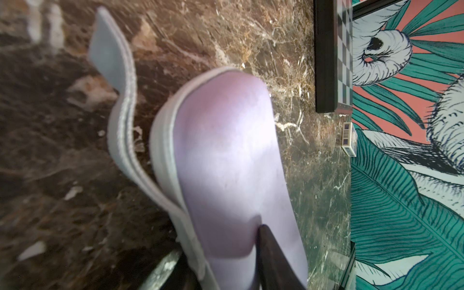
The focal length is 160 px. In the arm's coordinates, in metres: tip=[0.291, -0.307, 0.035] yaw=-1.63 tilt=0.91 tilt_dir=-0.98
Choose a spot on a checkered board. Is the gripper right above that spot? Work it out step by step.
Checkered board: pixel (345, 29)
Spot straight below the gripper: (228, 232)
Offset right in the picture ~ 0.288 m
Offset up in the picture ~ 0.244 m
Picture right, in the arm's axes = (cos(yaw), sin(yaw)) = (cos(-1.63), sin(-1.63)) = (-0.059, -0.998)
Picture up, in the arm's axes = (-sin(yaw), cos(yaw)) = (0.998, -0.059)
Move = offset right * picture right + offset up * picture up = 0.288 * (-0.059, -0.998) + 0.244 * (0.998, -0.059) = (0.227, -0.302) m
Goal = tip + move = (0.291, -0.307) + (0.227, -0.302) = (0.518, -0.609) m
Distance to move = sqrt(0.227**2 + (-0.302)**2) = 0.378 m
Lined up (within 0.02 m)? 0.378 >= 0.02, so no
